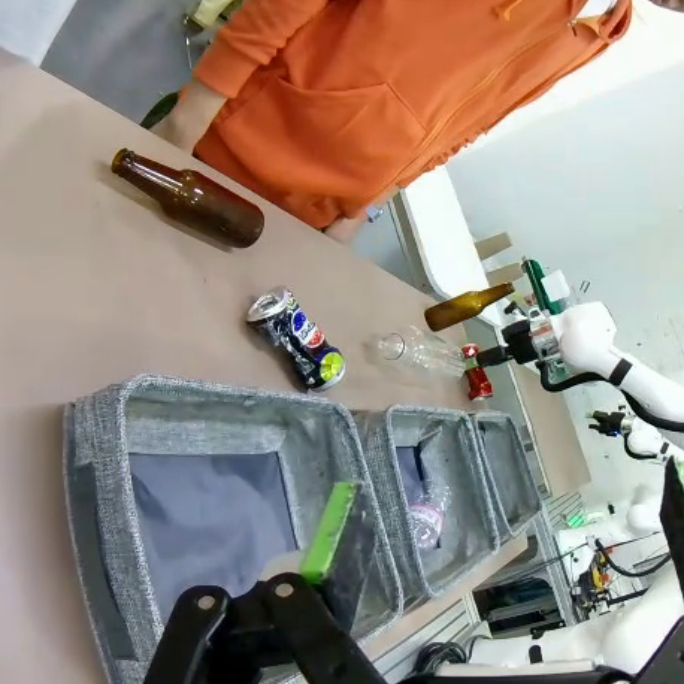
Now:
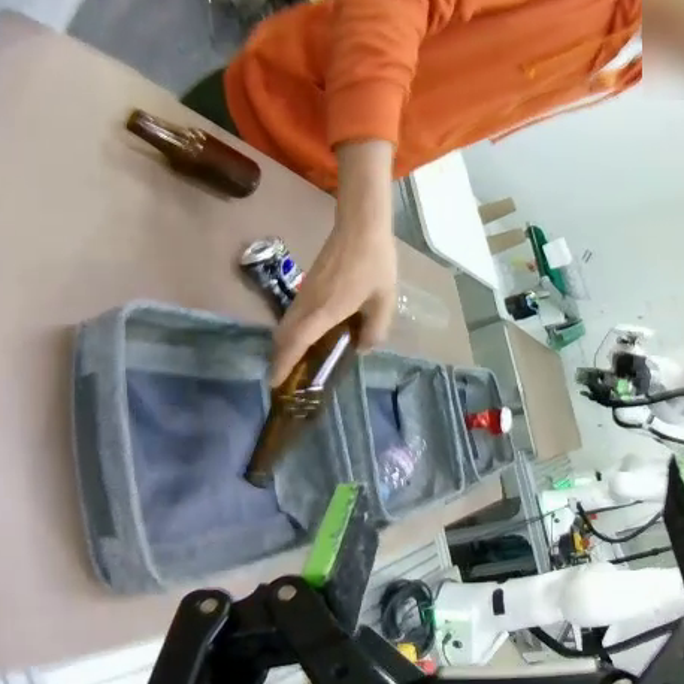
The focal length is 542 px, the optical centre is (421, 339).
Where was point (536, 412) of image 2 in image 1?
[547, 450]
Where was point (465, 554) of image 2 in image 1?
[482, 600]
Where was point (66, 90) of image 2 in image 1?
[43, 128]
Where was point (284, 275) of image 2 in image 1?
[296, 331]
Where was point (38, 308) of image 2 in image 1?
[19, 386]
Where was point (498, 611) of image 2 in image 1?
[534, 663]
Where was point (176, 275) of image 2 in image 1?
[178, 338]
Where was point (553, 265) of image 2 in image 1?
[552, 298]
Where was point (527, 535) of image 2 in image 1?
[547, 577]
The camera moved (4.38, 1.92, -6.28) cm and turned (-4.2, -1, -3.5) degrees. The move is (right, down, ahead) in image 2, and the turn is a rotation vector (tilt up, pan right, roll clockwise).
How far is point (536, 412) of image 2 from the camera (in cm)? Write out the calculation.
Match in image 1: (547, 450)
Lens distortion: small
Corrected for the turn = (547, 450) rotated by (4.2, 1, 3.5) degrees = (550, 417)
Parallax in x = 550 - 536 = 14 px
Pixels from centre = 550 - 421 = 129 px
Depth = (focal length × move right - pixels from centre × move ahead) / parallax = (542 × 4.38 - 129 × (-6.28)) / 14 = (2373.96 - (-810.12)) / 14 = 3184.08 / 14 = 227.4 cm
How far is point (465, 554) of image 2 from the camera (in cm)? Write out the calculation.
Match in image 1: (482, 600)
Lens distortion: too large to triangulate
Estimated depth ≈ 260.8 cm
